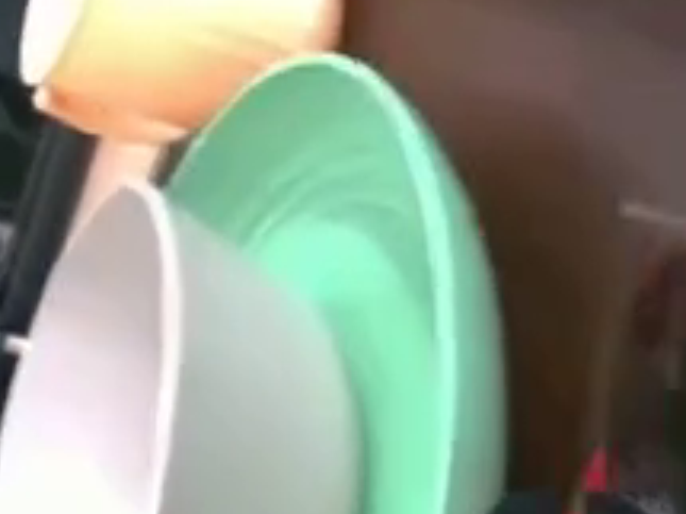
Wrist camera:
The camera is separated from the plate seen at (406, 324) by 28.0 cm.
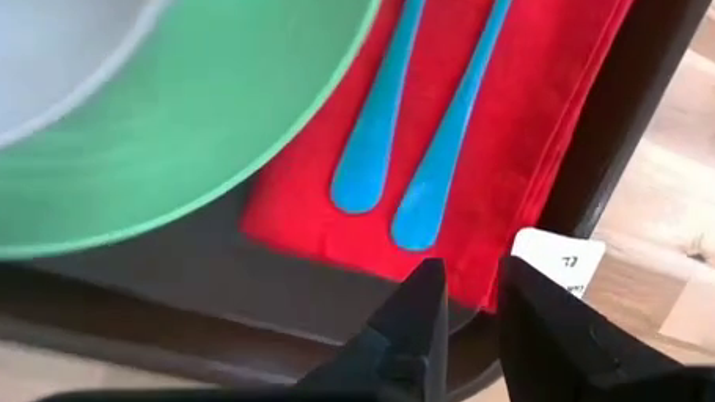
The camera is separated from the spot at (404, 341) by 6.7 cm.
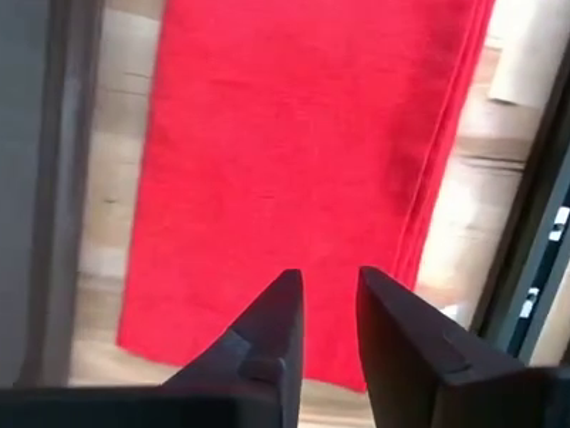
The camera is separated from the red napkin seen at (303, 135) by 17.5 cm.
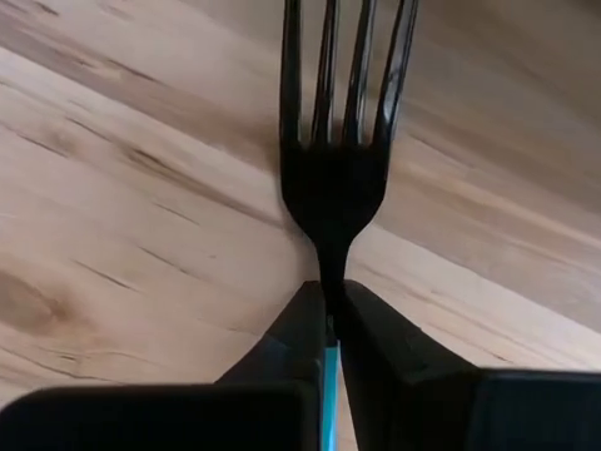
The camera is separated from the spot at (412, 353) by 6.5 cm.
